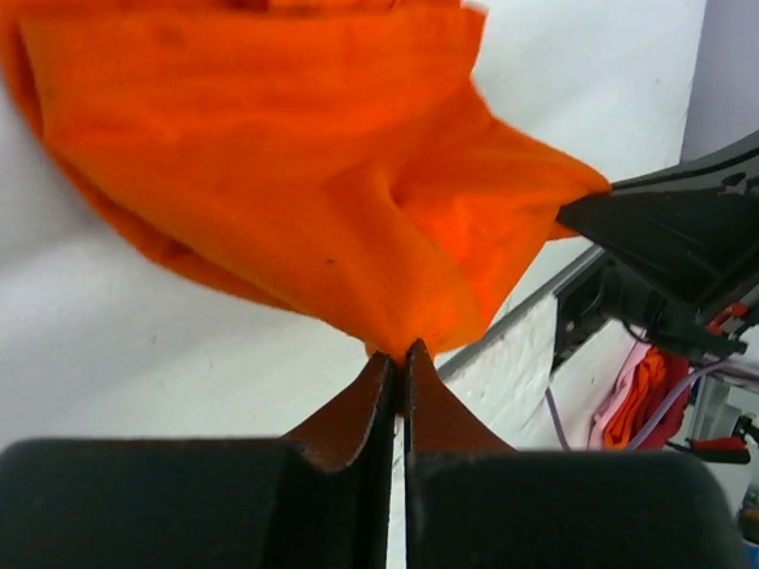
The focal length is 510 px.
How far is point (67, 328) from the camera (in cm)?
19.1
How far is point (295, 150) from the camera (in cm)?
21.7
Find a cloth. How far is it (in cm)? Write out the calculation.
Position in the image: (301, 167)
Edges: (58, 165), (587, 165)
Size in pixels = 587 - 58 = 529 px
Actual size: about 21.8 cm
Depth = focal length * actual size / size in pixels = 510 * 21.8 / 529 = 21.0 cm
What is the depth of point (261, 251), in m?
0.169
